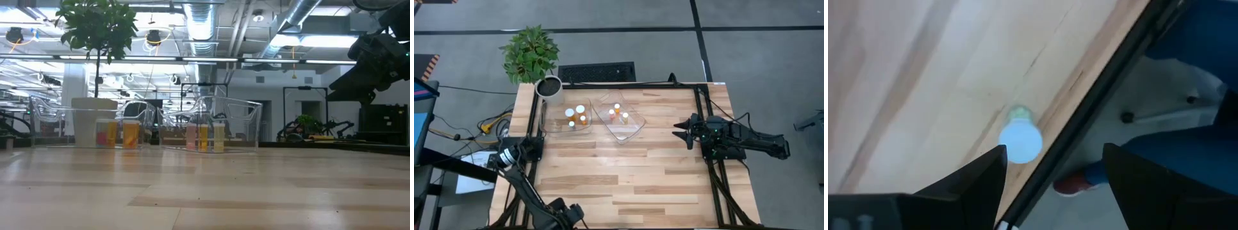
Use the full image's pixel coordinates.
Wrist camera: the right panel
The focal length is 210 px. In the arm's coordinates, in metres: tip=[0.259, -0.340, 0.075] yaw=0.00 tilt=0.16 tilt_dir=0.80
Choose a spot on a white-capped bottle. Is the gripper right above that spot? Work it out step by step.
White-capped bottle: at (1019, 137)
Where the gripper would land: (1036, 118)
Gap right in the picture ≈ -0.017 m
Gap up in the picture ≈ 0.004 m
Picture right, in the arm's axes = (cos(yaw), sin(yaw)) = (cos(0.00), sin(0.00)) = (1.000, 0.000)
Picture up, in the arm's axes = (-sin(yaw), cos(yaw)) = (0.000, 1.000)
Move = gap right * picture right + gap up * picture up = -0.017 * (1.000, 0.000) + 0.004 * (0.000, 1.000) = (-0.017, 0.004) m
New position = tip + move = (0.259, -0.340) + (-0.017, 0.004) = (0.242, -0.336) m
Distance to move = sqrt((-0.017)^2 + 0.004^2) = 0.017 m
Lined up (within 0.02 m)? 0.017 < 0.02, so yes
